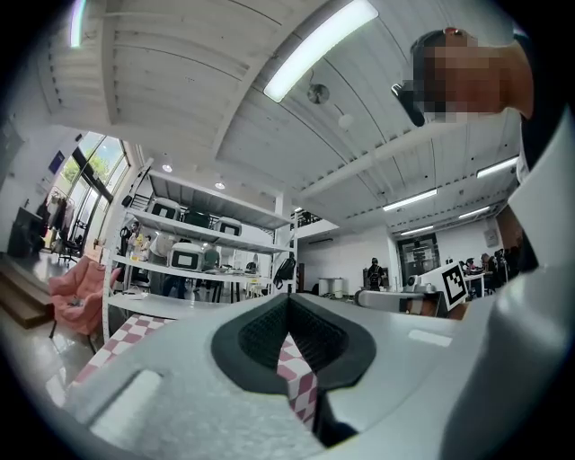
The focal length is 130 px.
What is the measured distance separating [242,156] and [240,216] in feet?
3.70

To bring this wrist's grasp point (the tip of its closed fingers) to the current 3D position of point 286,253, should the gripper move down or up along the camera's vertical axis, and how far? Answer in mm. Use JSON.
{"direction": "down", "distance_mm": 393}

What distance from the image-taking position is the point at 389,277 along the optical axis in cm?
382.8

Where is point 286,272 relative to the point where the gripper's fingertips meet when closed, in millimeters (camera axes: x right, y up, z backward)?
(-15, -511, -1569)

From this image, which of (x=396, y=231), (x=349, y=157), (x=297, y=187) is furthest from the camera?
(x=396, y=231)

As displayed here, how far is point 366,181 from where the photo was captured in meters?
2.60

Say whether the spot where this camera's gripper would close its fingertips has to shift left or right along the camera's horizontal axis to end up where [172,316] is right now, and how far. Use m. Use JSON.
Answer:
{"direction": "left", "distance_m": 0.976}

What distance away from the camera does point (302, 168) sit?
2.44 m

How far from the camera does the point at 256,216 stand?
191.1 centimetres

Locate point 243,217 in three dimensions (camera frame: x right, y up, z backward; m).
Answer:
(-0.664, 0.161, -2.007)

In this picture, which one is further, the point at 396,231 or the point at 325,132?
the point at 396,231

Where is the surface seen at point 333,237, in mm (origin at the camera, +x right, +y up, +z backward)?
(2048, -401, -5722)

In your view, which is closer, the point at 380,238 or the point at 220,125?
the point at 220,125

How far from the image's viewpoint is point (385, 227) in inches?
173.30

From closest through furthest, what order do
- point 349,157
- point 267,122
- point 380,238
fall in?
point 267,122, point 349,157, point 380,238

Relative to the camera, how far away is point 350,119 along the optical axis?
1205 mm

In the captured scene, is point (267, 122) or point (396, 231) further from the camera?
point (396, 231)

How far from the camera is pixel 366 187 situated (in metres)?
2.76

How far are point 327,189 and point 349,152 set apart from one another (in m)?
0.90

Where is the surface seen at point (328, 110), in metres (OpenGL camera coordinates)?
(0.529, 1.496, -1.368)

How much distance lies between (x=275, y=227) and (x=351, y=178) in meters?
1.84

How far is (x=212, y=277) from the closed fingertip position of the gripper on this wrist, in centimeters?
133.2

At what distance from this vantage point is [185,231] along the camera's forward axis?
1331 millimetres

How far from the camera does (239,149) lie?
6.661 ft

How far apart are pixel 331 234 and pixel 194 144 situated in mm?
5441

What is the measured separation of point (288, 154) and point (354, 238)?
4320mm

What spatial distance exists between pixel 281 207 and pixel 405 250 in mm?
6734
